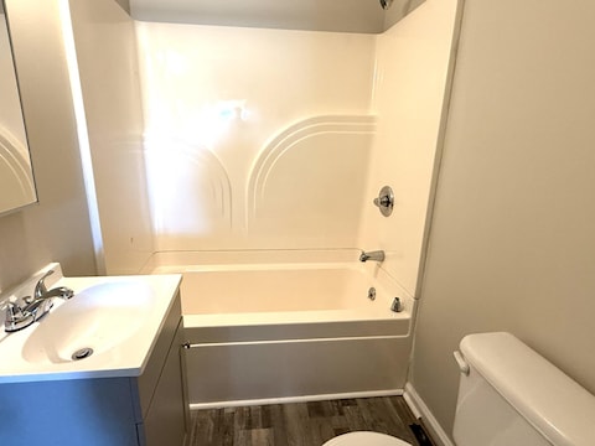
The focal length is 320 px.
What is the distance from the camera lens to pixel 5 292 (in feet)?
2.98

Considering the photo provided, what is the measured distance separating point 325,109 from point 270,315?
4.48ft

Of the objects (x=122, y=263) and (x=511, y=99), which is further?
(x=122, y=263)

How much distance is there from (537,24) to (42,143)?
65.3 inches

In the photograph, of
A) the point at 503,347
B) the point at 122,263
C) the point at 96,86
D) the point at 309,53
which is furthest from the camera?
the point at 309,53

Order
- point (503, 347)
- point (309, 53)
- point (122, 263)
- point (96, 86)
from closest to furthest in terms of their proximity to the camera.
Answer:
1. point (503, 347)
2. point (96, 86)
3. point (122, 263)
4. point (309, 53)

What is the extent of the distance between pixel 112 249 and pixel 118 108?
0.72 m

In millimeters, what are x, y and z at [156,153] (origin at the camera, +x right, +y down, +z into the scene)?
(-914, -453, 2007)

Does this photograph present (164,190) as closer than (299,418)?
No

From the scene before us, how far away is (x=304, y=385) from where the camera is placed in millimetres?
1685

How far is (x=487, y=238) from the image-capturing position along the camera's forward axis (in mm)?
1227

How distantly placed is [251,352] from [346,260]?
43.1 inches

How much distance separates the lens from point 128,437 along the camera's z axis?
768 mm

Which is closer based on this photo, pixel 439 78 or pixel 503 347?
pixel 503 347

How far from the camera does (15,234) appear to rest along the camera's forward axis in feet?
3.13

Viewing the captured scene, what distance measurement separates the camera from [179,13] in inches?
72.8

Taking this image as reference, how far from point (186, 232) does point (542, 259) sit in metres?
1.92

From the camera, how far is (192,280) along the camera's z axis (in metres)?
2.16

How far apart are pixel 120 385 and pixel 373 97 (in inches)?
82.4

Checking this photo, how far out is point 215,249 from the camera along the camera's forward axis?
2.25 meters

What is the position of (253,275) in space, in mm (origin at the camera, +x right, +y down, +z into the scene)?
(-320, 374, 2253)

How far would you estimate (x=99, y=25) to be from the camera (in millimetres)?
1401

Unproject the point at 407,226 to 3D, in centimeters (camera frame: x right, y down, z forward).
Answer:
(58, 2, 175)
